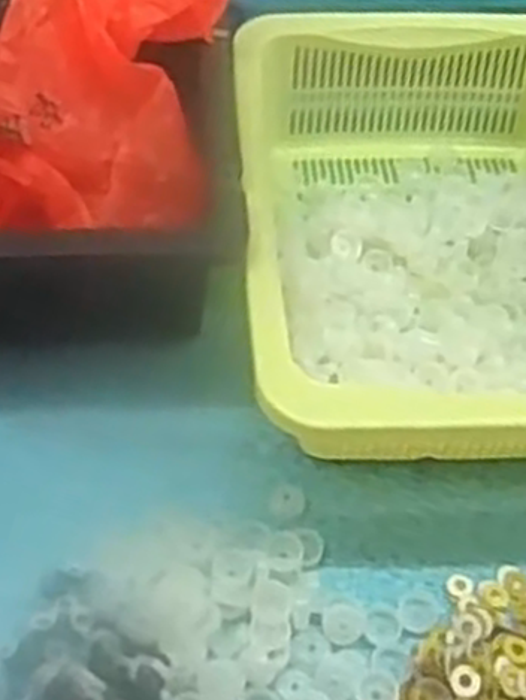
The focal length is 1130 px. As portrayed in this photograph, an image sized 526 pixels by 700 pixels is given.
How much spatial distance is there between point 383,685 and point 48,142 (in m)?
0.290

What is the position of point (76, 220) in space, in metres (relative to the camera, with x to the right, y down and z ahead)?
(-0.088, -0.062, 0.531)

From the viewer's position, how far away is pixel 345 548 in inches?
19.96

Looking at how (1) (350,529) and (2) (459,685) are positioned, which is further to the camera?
(1) (350,529)

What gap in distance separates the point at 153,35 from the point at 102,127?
0.208 ft

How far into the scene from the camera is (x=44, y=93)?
0.550m

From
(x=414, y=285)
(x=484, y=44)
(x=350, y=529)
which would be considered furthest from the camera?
(x=484, y=44)

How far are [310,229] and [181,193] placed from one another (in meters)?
0.082

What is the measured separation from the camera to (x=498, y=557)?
514mm

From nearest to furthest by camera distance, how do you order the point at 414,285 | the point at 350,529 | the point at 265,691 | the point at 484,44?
the point at 265,691
the point at 350,529
the point at 414,285
the point at 484,44

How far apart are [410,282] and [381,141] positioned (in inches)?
5.62

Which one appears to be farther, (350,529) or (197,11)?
(197,11)

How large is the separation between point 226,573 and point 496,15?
36.4 centimetres

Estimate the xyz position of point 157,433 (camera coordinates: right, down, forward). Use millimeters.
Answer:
(-50, 38, 545)

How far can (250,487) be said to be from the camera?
1.720ft

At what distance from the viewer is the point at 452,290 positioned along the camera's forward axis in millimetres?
581

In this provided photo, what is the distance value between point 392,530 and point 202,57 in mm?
260

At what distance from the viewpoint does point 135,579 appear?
0.485 meters

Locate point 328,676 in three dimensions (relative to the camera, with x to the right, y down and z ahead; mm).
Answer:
(25, 125, 466)

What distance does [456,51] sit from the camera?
2.106ft

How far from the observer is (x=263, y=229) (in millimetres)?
513

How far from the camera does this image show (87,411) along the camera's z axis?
1.813ft

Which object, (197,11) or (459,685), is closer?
(459,685)
